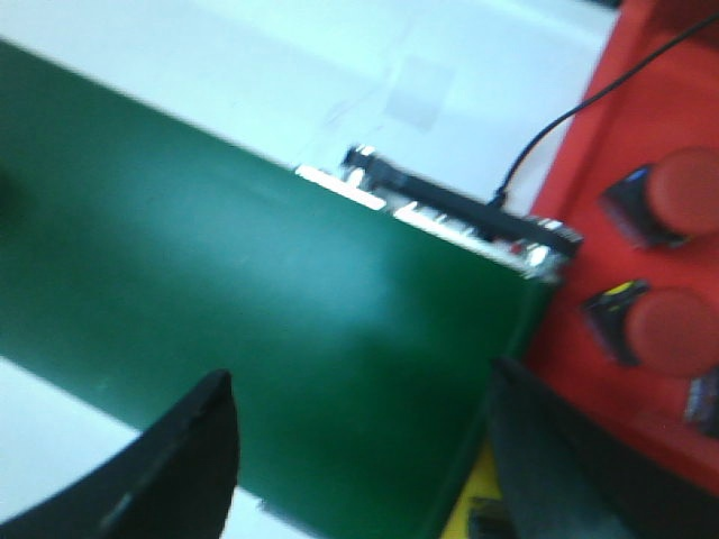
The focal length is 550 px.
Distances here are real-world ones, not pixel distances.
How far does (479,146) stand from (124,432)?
0.268m

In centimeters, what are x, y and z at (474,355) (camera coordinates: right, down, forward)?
(4.8, 4.2, 23.8)

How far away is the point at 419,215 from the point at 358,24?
0.141 meters

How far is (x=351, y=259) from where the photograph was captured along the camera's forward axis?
0.245 m

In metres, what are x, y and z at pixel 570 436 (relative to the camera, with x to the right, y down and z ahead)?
(0.031, 0.027, 0.083)

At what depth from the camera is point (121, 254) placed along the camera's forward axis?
0.258 m

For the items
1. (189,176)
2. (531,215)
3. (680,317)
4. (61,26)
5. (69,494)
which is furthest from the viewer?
(61,26)

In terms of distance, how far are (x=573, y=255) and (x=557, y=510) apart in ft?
0.553

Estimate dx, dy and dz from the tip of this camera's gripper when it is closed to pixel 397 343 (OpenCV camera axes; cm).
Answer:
(1.4, 0.6, 12.5)

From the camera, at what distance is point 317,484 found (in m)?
0.246

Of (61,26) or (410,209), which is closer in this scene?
(410,209)

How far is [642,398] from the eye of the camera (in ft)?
0.965

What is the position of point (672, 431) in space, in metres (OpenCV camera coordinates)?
(0.163, 0.092, 0.292)

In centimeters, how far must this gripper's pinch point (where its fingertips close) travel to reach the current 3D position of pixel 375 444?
13.5

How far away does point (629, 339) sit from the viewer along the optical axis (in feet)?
0.745

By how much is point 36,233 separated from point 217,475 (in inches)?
8.40

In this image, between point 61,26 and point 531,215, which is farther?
point 61,26

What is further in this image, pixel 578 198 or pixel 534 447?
pixel 578 198

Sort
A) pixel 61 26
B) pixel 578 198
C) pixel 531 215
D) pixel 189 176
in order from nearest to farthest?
pixel 189 176, pixel 531 215, pixel 578 198, pixel 61 26

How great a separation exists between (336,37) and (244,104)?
66 mm

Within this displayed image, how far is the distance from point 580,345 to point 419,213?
125 mm

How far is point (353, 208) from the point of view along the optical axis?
0.245m

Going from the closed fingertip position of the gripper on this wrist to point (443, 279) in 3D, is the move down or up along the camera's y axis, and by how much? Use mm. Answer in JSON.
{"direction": "up", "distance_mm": 23}

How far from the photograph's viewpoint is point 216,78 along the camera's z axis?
1.070 feet

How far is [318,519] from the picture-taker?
0.245 m

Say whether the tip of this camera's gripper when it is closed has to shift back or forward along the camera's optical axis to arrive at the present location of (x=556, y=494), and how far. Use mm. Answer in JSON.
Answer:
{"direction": "back", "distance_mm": 34}

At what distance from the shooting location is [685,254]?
294 mm
